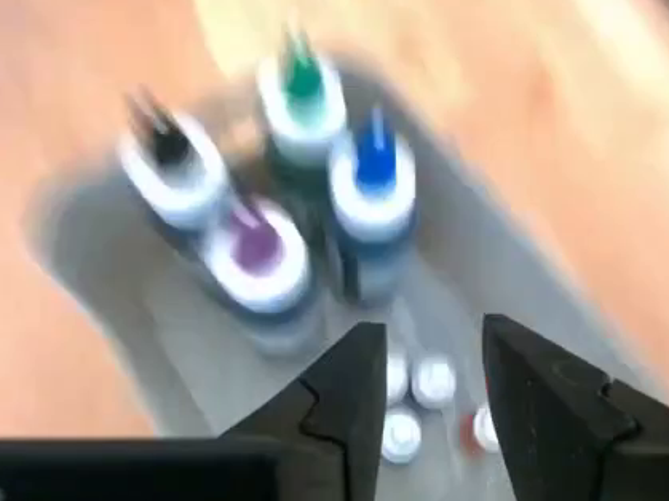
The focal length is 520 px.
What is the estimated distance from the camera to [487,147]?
0.907ft

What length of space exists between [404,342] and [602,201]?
0.437ft

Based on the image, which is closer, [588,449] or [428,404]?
[588,449]

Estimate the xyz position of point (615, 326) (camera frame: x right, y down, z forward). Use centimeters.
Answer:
(13.6, 3.7, 23.8)

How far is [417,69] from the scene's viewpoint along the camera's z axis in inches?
11.69

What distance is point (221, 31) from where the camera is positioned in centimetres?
30.9

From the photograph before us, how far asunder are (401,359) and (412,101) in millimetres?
147

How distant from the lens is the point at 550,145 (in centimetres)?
27.6

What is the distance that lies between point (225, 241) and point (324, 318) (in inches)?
3.38

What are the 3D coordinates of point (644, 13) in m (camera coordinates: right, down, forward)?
(0.200, -0.154, 0.311)

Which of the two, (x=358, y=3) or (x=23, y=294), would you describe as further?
(x=358, y=3)

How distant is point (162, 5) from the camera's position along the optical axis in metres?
0.316

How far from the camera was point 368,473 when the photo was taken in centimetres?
7.7

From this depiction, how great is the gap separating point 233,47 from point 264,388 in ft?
0.639

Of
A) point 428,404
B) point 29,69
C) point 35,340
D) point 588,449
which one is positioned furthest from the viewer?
point 29,69

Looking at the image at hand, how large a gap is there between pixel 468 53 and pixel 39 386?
0.919 feet

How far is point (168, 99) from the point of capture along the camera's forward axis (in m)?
0.291

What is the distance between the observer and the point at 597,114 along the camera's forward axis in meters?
0.283

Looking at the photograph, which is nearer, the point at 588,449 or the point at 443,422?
the point at 588,449

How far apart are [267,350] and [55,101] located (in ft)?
0.599

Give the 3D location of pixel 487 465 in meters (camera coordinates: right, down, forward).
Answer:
(0.065, 0.091, 0.214)

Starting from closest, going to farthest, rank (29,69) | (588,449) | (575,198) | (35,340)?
(588,449) < (35,340) < (575,198) < (29,69)

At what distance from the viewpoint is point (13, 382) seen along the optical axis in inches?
9.31
